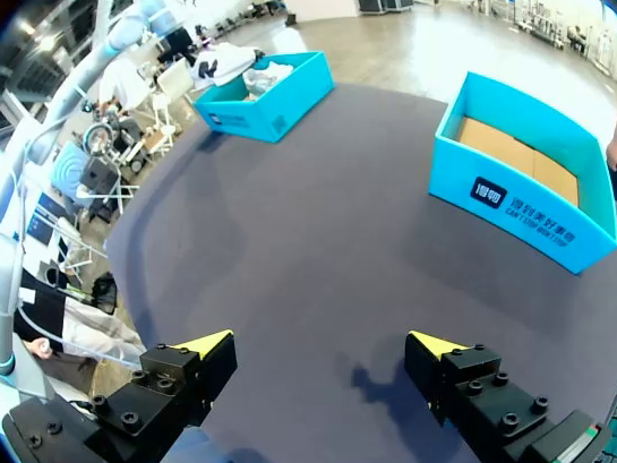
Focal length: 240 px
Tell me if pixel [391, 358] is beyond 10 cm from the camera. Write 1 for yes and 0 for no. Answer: 1
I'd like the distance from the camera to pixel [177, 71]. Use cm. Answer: approximately 175.1 cm
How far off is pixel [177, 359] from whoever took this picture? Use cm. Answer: approximately 6.5 cm
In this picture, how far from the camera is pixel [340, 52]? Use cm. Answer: approximately 261.6 cm
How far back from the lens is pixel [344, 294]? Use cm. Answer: approximately 37.5 cm
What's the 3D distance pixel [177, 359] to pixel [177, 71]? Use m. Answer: approximately 2.721 m
